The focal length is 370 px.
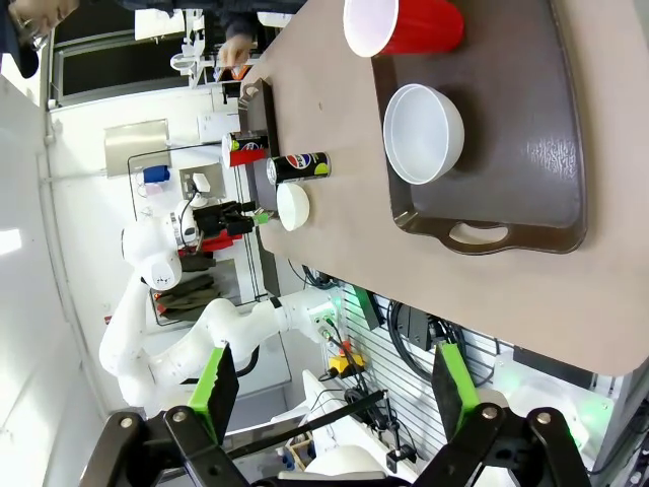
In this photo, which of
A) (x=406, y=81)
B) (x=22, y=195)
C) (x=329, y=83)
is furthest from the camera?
(x=22, y=195)

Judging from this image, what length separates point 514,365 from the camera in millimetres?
546

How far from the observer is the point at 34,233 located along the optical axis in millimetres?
2902

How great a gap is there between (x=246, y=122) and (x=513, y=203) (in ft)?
3.301

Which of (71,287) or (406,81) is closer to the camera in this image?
(406,81)

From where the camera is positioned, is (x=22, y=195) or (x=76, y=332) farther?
(x=76, y=332)

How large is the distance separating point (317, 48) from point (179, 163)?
385.3 centimetres

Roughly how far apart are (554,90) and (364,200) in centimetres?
38.3

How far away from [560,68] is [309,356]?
4095mm

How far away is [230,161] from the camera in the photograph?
0.918 meters

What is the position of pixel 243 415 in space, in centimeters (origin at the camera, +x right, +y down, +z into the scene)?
(-110.2, 210.2, 432.9)

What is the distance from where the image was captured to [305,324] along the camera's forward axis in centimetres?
112.7

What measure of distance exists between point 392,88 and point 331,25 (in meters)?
0.231

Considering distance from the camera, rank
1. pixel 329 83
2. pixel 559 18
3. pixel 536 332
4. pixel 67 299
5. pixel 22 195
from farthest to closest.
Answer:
pixel 67 299
pixel 22 195
pixel 329 83
pixel 536 332
pixel 559 18

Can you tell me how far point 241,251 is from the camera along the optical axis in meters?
4.728

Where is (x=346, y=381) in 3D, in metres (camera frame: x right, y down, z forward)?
(0.052, 0.410, 1.111)

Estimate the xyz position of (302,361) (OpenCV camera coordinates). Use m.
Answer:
(-0.326, 1.329, 4.310)

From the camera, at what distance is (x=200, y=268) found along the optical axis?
449.1cm

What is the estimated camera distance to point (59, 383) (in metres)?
2.871

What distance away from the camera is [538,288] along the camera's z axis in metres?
0.344

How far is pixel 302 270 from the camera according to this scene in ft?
4.109

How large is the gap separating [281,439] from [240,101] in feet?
3.368
